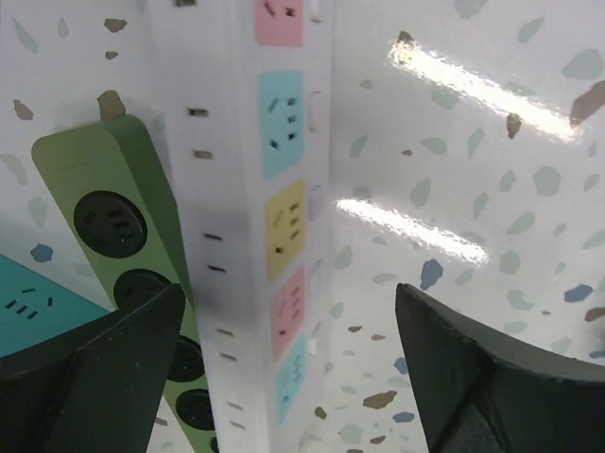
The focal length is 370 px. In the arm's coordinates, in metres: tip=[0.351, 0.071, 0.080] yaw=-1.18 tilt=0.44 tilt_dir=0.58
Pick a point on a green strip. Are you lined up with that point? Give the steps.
Green strip: at (112, 216)
Where the gripper would land: (303, 225)
Gap right in the image ≈ -0.093 m
Gap up in the image ≈ 0.014 m
Image right, in the arm's axes = (cos(yaw), sin(yaw)) = (cos(-1.18), sin(-1.18)) = (0.381, -0.925)
Image up, in the arm's axes = (-sin(yaw), cos(yaw)) = (0.925, 0.381)
Move = gap right × image right + gap up × image up = -0.093 × (0.381, -0.925) + 0.014 × (0.925, 0.381) = (-0.022, 0.091) m
New position = tip + move = (0.351, 0.071) + (-0.022, 0.091) = (0.329, 0.162) m
Length of the move = √((-0.022)² + 0.091²) = 0.094 m
Lined up (within 0.02 m)? 0.094 ≥ 0.02, so no
